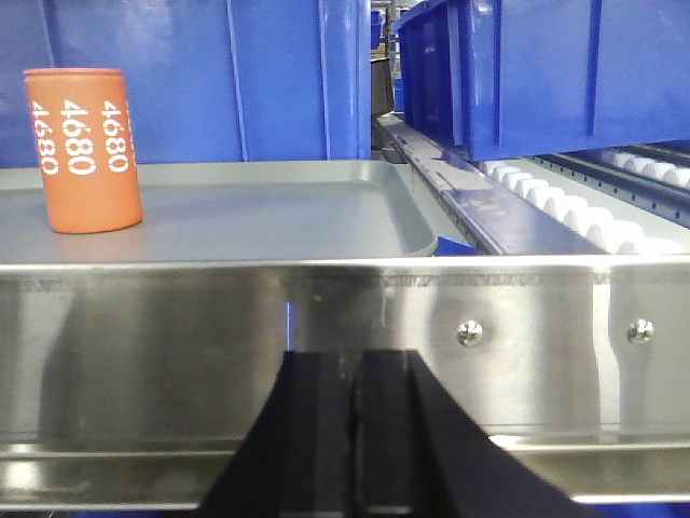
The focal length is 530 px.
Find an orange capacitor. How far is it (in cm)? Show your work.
Pixel: (84, 149)
Edges: (73, 68), (95, 232)
Apparent size = sqrt((95 - 73)^2 + (232 - 68)^2) = 165 px
True size: about 8.3 cm
Depth = focal length * true size / apparent size = 530 * 8.3 / 165 = 26.7 cm
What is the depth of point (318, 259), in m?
0.173
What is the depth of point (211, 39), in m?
0.404
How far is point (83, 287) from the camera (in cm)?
18.1
